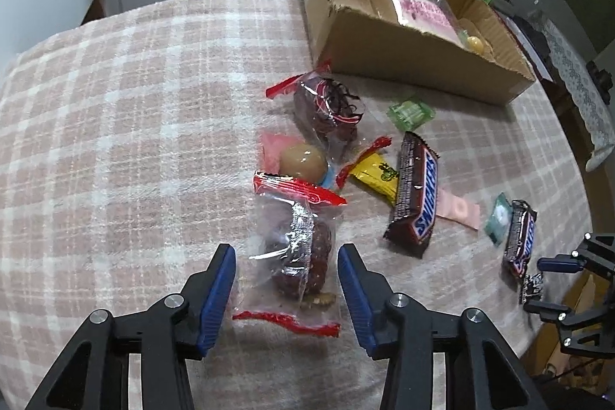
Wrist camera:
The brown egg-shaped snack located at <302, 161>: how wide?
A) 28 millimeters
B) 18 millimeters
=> A
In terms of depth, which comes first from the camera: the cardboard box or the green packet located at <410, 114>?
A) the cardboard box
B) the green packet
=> A
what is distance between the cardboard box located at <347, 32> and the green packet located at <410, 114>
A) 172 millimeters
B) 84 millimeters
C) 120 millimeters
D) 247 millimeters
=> B
